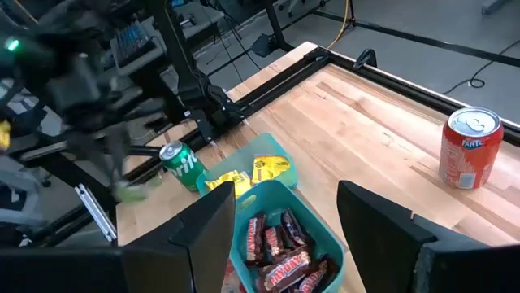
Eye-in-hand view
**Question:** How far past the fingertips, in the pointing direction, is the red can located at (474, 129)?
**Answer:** 23.3 cm

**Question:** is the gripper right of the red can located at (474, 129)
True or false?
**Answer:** false

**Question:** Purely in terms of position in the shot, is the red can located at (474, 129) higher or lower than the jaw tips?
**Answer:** higher

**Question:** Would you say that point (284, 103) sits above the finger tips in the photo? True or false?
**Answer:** true

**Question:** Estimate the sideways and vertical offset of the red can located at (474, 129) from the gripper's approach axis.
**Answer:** right: 26.2 cm; down: 4.2 cm

